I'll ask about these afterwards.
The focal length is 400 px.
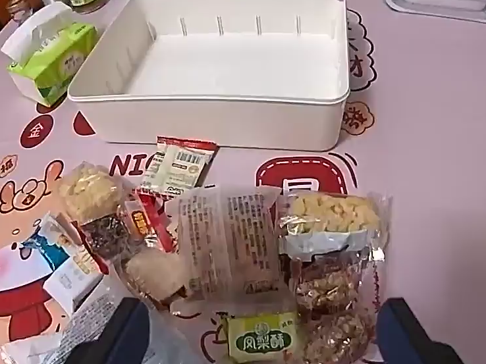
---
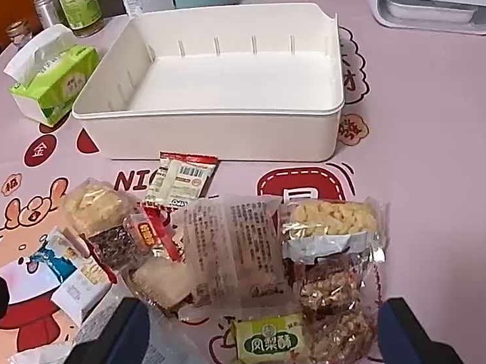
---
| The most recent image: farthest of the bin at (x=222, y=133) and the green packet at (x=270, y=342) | The bin |
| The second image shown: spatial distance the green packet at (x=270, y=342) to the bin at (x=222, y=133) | 22.6 centimetres |
